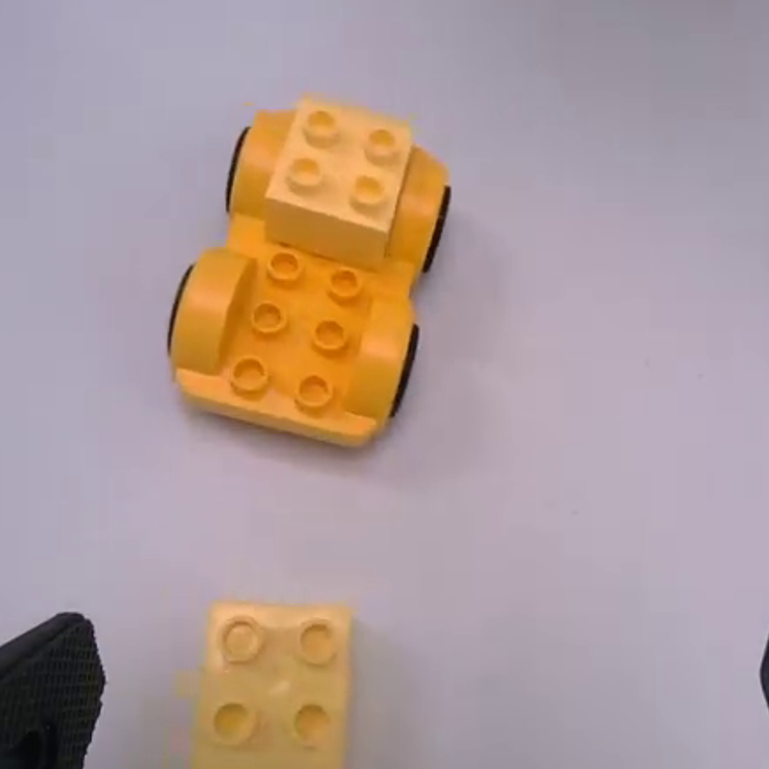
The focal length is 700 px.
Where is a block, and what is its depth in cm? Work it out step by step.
Location: (335, 186)
Endpoints: (317, 253), (358, 108)
Span in the image = sqrt((358 - 317)^2 + (253 - 108)^2) = 151 px
Real span: about 4.1 cm
Distance from the camera = focal length * real span / span in the image = 700 * 4.1 / 151 = 19.0 cm
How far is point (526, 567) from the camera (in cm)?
19.1
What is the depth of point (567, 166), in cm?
24.9
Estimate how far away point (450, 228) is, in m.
0.227
